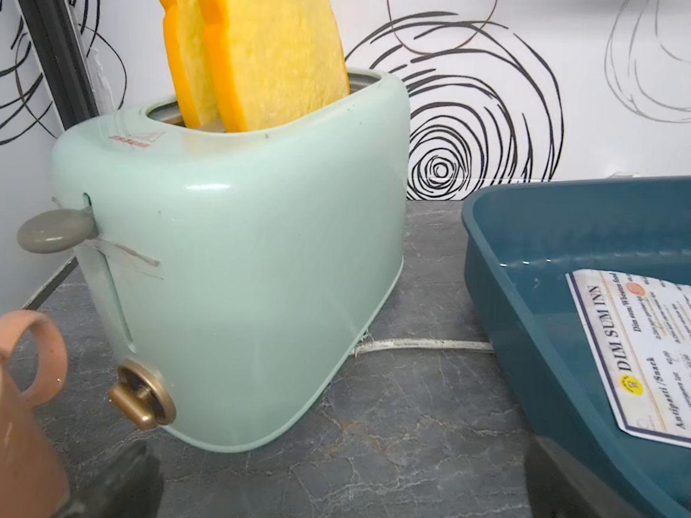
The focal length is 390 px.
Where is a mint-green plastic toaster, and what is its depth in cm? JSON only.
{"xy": [236, 237], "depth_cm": 15.7}
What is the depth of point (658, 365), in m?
0.264
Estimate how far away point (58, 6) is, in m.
0.412
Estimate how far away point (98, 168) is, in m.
0.157
